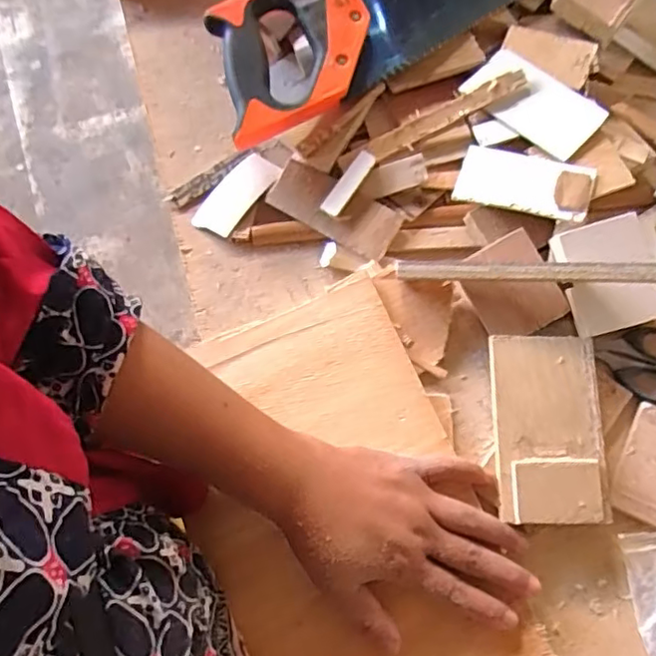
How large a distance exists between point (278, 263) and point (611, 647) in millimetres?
350

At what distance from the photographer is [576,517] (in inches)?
15.24

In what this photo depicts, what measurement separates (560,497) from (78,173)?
128.0 centimetres

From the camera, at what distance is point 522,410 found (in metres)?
0.418

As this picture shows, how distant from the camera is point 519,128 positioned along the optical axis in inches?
18.51

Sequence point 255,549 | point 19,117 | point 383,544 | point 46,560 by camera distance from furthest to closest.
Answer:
1. point 19,117
2. point 255,549
3. point 383,544
4. point 46,560

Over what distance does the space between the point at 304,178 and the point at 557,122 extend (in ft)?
0.659

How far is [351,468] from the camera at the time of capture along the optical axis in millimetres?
393

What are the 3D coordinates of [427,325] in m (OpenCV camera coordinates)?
(0.074, -0.002, 0.449)

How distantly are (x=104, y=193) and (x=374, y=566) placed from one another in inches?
46.96

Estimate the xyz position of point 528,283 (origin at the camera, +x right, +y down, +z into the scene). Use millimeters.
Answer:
(145, -32, 434)

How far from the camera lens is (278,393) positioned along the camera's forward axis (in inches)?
17.28

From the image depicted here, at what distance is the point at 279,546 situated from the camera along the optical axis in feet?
1.334

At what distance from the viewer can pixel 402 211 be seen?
0.469 m

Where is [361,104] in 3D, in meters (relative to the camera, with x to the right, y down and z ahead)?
(0.026, -0.177, 0.475)

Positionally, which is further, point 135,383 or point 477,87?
point 477,87

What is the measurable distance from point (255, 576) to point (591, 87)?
0.444m

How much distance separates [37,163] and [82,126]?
13.1 centimetres

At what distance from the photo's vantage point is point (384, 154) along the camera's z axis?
473mm

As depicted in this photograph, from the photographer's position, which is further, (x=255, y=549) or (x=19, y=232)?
(x=255, y=549)

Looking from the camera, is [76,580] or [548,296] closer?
[76,580]

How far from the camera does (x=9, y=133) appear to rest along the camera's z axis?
1389 mm

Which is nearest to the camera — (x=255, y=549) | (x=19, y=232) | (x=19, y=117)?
(x=19, y=232)
